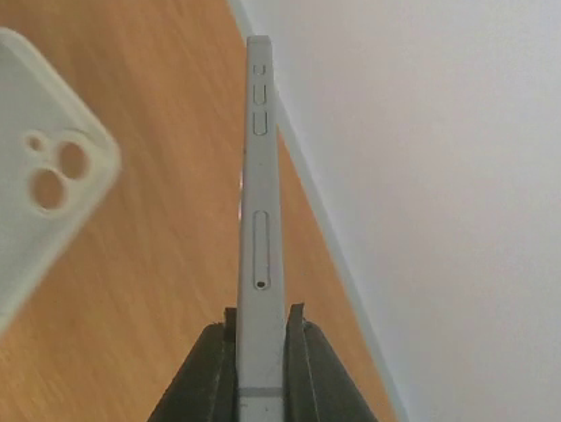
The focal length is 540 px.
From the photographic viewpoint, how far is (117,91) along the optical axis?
0.420 meters

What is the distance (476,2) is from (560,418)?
37.5cm

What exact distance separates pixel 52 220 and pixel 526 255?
39.9 centimetres

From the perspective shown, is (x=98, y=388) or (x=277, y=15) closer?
(x=98, y=388)

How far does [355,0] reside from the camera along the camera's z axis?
1.566 feet

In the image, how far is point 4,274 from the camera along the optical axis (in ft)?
0.604

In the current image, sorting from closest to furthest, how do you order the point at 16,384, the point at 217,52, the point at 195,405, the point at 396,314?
the point at 195,405, the point at 16,384, the point at 217,52, the point at 396,314

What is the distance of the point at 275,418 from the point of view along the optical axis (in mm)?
77

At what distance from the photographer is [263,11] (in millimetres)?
544

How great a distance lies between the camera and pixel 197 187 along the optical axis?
0.460 metres

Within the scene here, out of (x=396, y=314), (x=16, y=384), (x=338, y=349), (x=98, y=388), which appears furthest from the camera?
(x=396, y=314)

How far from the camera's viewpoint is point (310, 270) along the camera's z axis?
54.1 cm

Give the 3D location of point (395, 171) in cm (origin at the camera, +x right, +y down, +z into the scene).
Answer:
(10.9, -3.8, 51.7)

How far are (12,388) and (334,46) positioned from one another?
389 millimetres

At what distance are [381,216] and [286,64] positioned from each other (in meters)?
0.185

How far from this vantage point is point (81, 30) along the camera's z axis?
0.406 m

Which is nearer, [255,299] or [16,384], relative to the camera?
[255,299]

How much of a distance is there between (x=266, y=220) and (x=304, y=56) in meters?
0.456

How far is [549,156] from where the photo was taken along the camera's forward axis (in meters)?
0.426

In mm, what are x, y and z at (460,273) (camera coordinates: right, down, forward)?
(168, 57, 514)

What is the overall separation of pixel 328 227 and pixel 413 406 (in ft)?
0.719

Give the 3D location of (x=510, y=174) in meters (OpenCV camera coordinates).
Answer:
(0.191, -0.031, 0.450)

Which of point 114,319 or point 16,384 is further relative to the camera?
point 114,319
